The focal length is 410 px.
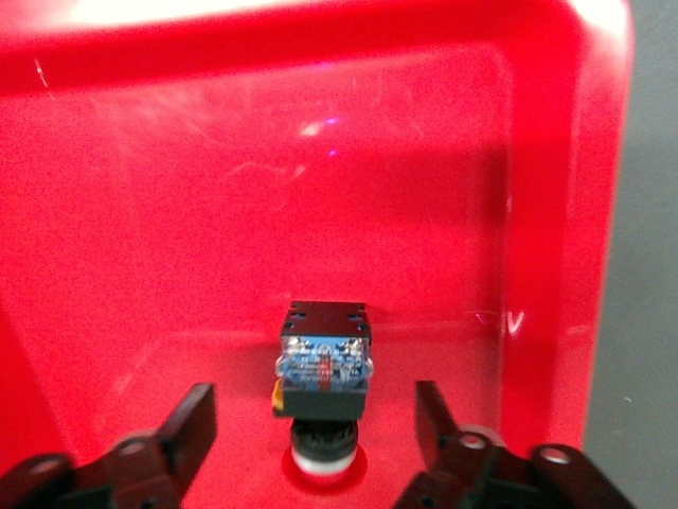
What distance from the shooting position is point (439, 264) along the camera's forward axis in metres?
0.173

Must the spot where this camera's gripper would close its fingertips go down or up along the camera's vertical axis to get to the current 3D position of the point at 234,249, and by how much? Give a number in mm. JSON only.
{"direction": "up", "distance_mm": 66}

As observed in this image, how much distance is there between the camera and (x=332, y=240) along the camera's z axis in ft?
0.556

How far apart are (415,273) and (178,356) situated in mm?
115

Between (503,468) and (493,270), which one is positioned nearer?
(503,468)

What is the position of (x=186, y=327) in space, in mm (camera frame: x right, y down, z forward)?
(-70, 30, 184)

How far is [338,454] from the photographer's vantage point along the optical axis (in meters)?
0.170

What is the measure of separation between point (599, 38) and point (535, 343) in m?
0.108

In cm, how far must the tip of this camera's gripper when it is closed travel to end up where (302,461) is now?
2.5

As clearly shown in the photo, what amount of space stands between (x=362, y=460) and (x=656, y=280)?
15.1 centimetres

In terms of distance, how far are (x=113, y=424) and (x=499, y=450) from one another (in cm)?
18.6

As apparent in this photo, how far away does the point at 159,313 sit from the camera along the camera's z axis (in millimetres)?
181

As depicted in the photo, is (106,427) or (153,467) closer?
(153,467)

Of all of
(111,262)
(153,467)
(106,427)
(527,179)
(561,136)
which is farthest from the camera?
(106,427)

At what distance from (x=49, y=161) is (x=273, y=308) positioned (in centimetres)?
10.5

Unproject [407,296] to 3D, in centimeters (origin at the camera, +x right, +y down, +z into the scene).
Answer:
(2.8, 1.6, 17.9)

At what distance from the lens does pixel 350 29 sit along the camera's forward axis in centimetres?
13.0

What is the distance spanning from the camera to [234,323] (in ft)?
0.601

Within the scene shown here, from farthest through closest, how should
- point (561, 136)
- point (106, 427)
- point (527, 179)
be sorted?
point (106, 427)
point (527, 179)
point (561, 136)

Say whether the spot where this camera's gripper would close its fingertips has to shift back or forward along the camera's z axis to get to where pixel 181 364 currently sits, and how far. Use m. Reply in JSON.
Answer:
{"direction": "forward", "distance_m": 0.026}

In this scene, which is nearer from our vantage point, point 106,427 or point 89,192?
point 89,192

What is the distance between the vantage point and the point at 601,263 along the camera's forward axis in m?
0.136

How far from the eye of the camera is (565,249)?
0.139 metres

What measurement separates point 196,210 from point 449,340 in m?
0.124

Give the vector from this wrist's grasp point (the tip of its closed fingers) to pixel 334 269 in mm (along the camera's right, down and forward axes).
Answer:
(7, -58, 10)

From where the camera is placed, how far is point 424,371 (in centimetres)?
19.3

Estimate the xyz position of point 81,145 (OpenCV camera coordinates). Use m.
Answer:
(-0.100, -0.043, 0.155)
